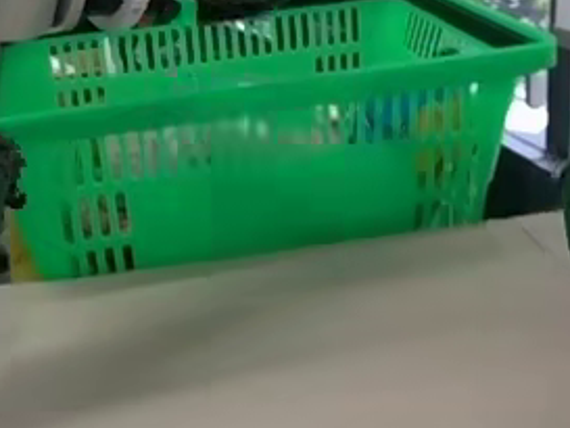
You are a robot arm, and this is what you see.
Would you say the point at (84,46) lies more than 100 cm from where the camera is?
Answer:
Nope
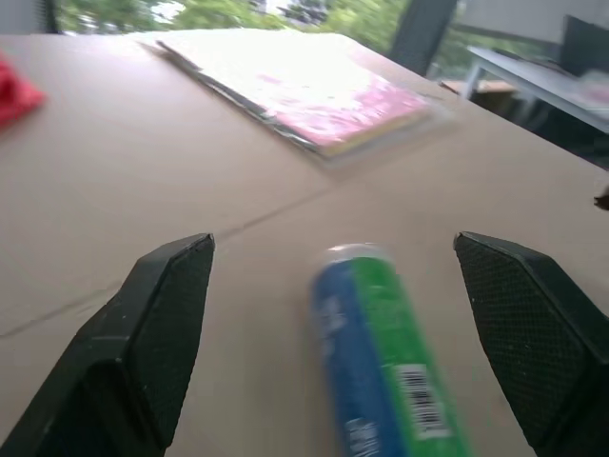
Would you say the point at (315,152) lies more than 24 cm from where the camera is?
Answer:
Yep
